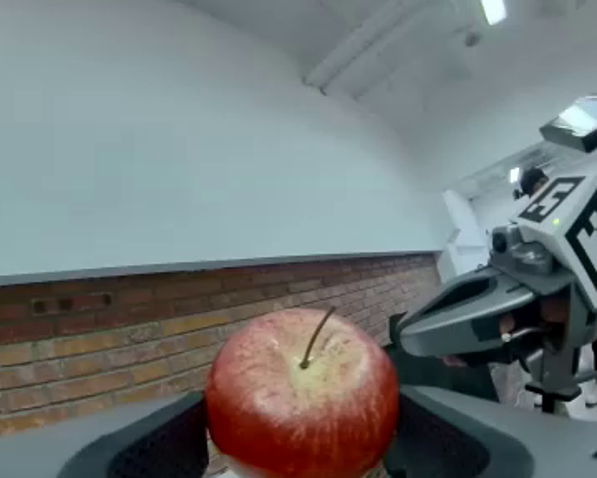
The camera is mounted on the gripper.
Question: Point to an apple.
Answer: <304, 400>

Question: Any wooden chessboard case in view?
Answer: nope

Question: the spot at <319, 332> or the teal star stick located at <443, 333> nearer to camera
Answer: not in this picture

